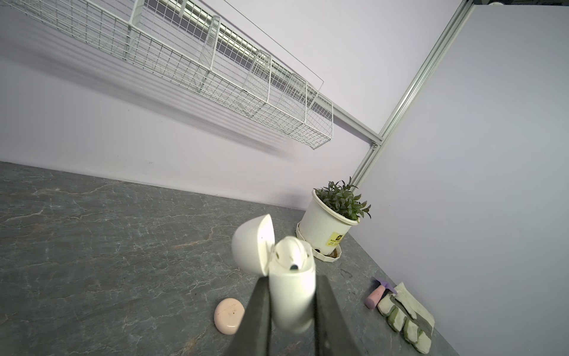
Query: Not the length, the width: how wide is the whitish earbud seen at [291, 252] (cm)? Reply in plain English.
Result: 1.4 centimetres wide.
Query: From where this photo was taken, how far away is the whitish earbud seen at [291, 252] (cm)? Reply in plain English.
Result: Around 8.4 centimetres.
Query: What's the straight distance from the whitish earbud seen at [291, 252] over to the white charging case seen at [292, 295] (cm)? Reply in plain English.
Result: Looks like 1.5 centimetres.
